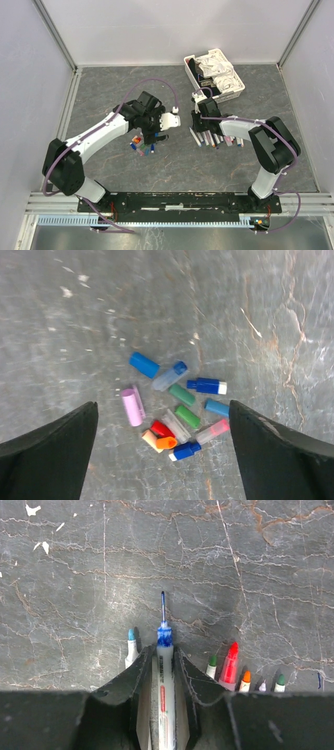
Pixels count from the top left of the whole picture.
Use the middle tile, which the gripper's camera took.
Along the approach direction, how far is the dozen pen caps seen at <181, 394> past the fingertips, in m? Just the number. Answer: 0.062
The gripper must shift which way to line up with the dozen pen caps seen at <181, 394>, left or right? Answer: right
